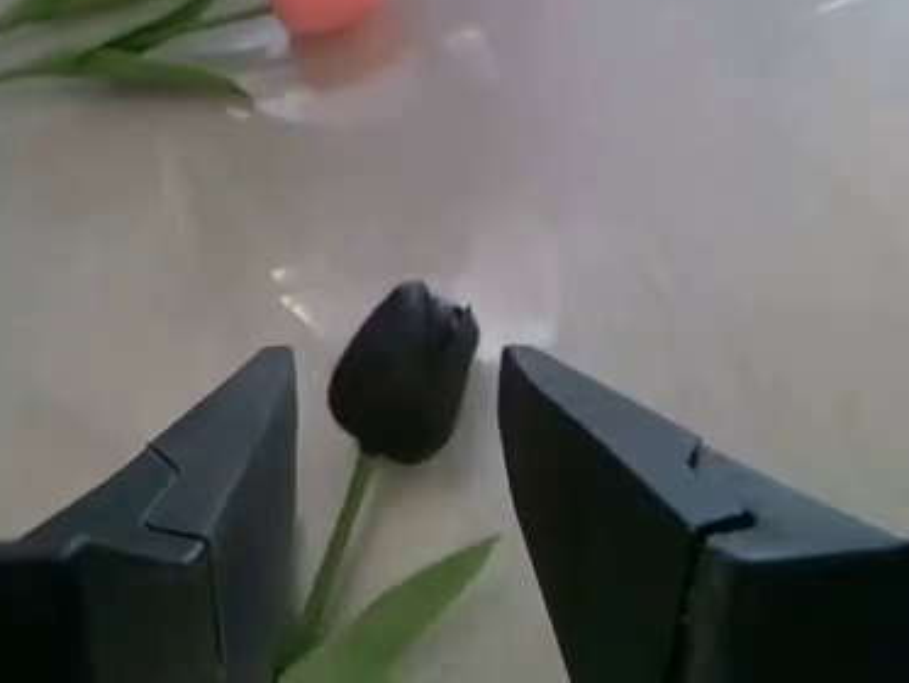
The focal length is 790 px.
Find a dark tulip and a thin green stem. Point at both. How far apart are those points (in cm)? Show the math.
Dark tulip: at (403, 369), depth ≈ 20.2 cm
Thin green stem: at (310, 623), depth ≈ 20.1 cm
Offset in the image plane ≈ 6.9 cm
Depth offset = 20.2 − 20.1 = 0.1 cm
Total distance = √(offset in the image plane² + depth offset²) = √(6.9² + 0.1²) = 6.9 cm
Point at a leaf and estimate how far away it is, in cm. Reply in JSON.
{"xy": [403, 601], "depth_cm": 19.3}
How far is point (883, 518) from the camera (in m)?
0.188
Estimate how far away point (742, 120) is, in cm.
25.2
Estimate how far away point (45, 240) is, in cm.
28.6
